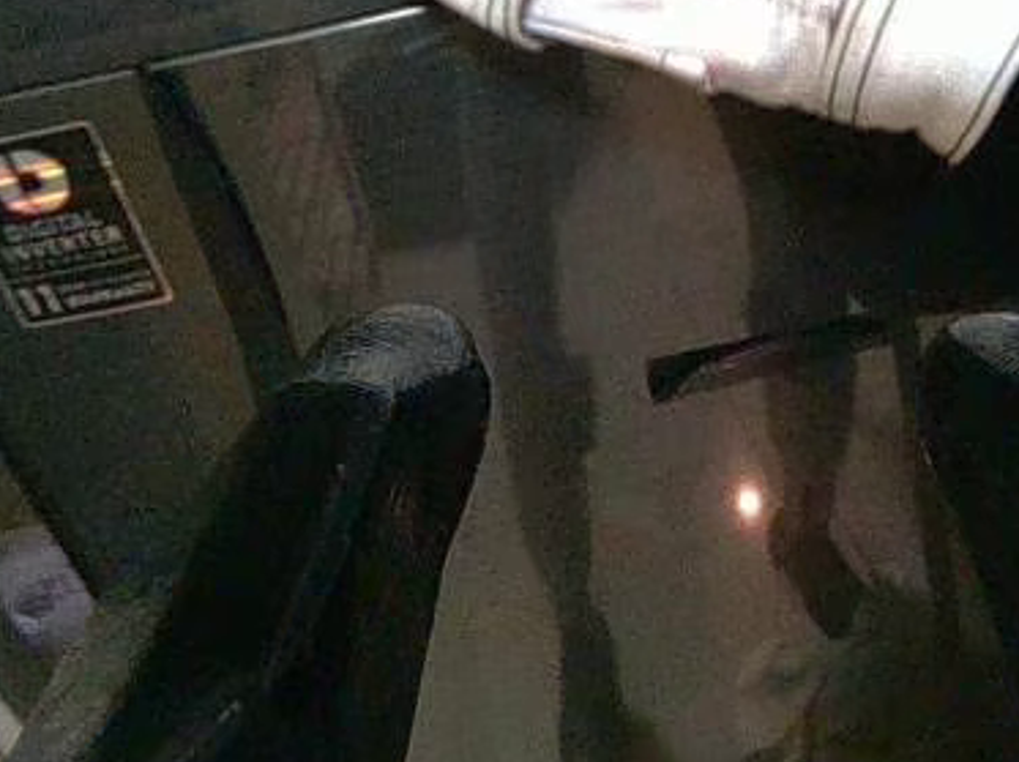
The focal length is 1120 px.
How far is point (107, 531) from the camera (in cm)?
33.9
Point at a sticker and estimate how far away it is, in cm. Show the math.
Position in the image: (42, 203)
Endpoints: (7, 136), (94, 319)
Apparent size = √((94 - 7)² + (319 - 136)²) = 203 px
Physical size ≈ 5.3 cm
Depth = focal length · physical size / apparent size = 1120 · 5.3 / 203 = 29.2 cm
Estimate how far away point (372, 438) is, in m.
0.072
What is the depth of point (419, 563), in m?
0.083
